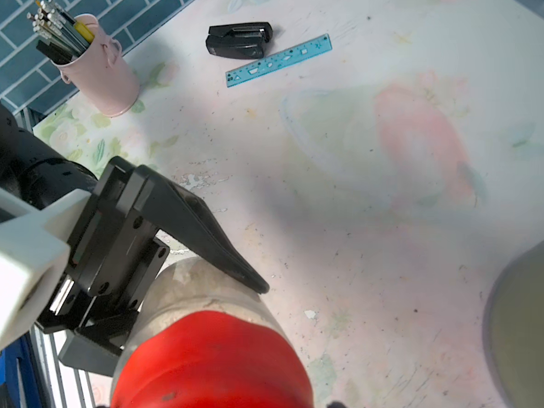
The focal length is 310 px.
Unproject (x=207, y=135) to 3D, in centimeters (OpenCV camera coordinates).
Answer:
(-10.4, -9.7, 48.7)

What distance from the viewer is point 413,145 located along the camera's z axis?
16.90 inches

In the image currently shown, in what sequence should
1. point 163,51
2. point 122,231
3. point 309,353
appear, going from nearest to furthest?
1. point 122,231
2. point 309,353
3. point 163,51

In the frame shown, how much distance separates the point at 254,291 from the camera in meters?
0.15

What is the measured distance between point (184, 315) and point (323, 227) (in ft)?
1.05

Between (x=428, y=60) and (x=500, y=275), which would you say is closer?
(x=500, y=275)

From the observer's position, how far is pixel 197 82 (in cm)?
53.3

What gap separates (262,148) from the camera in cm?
46.2

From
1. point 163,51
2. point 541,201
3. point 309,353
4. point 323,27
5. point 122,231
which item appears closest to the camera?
point 122,231

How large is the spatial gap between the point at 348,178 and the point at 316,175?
0.129ft

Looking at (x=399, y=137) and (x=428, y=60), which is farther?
(x=428, y=60)

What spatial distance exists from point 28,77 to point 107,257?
64.3 centimetres

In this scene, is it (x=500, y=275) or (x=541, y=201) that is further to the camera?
(x=541, y=201)

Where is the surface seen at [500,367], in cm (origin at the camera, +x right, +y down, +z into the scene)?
(19.4, 13.5, 30.3)

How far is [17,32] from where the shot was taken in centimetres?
51.2

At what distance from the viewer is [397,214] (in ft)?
1.31

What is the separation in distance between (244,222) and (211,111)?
192 mm

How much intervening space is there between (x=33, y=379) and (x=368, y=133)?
55.7 centimetres

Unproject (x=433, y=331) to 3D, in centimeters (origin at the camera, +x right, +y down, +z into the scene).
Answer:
(16.0, 12.4, 34.6)

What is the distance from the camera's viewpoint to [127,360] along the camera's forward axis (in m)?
0.09

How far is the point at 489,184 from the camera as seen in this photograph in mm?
398

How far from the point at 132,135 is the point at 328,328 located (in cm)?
42.2

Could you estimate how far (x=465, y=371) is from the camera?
1.081ft
